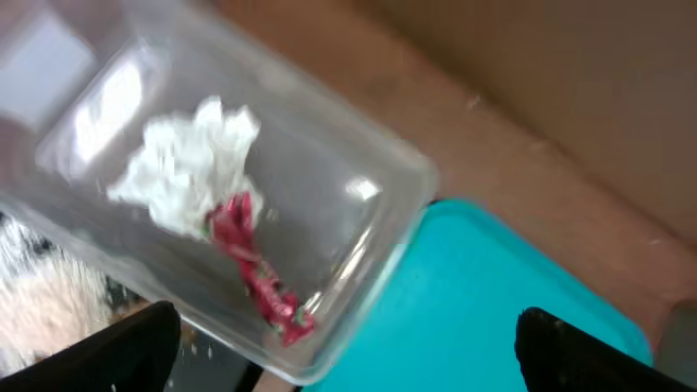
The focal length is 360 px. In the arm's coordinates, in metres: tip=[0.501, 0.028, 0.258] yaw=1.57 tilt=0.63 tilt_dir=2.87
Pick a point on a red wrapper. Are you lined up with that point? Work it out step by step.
Red wrapper: at (231, 224)
Where the gripper would land, going straight down: (296, 269)
Offset right in the image: about -0.058 m
Offset up in the image: about 0.039 m
Image right, in the arm's axes = (cos(yaw), sin(yaw)) = (cos(1.57), sin(1.57)) = (0.001, 1.000)
Image up, in the arm's axes = (-sin(yaw), cos(yaw)) = (-1.000, 0.001)
Move = offset right * image right + offset up * image up = -0.058 * (0.001, 1.000) + 0.039 * (-1.000, 0.001) = (-0.039, -0.058) m
Goal = tip + move = (0.501, 0.028) + (-0.039, -0.058) = (0.462, -0.030) m
Length of the move = sqrt((-0.039)^2 + (-0.058)^2) = 0.070 m
Lined up (within 0.02 m)? 0.070 >= 0.02, so no
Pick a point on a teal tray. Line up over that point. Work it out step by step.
Teal tray: at (431, 344)
Where the gripper would land, going straight down: (296, 269)
Offset right in the image: about 0.138 m
Offset up in the image: about -0.075 m
Image right, in the arm's axes = (cos(yaw), sin(yaw)) = (cos(1.57), sin(1.57)) = (0.001, 1.000)
Image up, in the arm's axes = (-sin(yaw), cos(yaw)) = (-1.000, 0.001)
Move = offset right * image right + offset up * image up = 0.138 * (0.001, 1.000) + (-0.075) * (-1.000, 0.001) = (0.075, 0.138) m
Goal = tip + move = (0.501, 0.028) + (0.075, 0.138) = (0.576, 0.166) m
Length of the move = sqrt(0.075^2 + 0.138^2) = 0.157 m
Lined up to begin with (within 0.02 m)? 0.157 >= 0.02, so no
